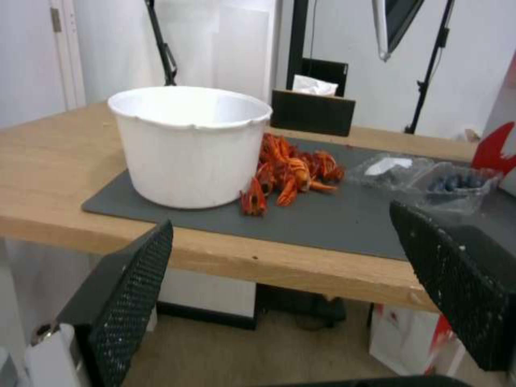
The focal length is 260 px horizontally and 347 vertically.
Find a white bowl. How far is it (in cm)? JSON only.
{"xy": [192, 138], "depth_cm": 29.2}
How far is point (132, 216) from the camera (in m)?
0.32
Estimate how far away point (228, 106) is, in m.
0.48
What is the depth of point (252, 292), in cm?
114.6
